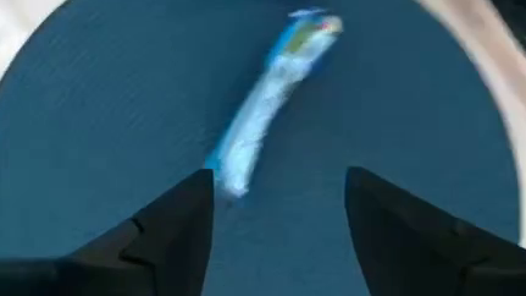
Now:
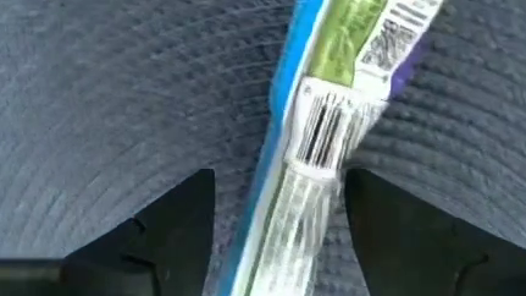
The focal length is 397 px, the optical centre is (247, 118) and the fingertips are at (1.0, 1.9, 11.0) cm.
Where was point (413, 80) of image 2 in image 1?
[318, 67]
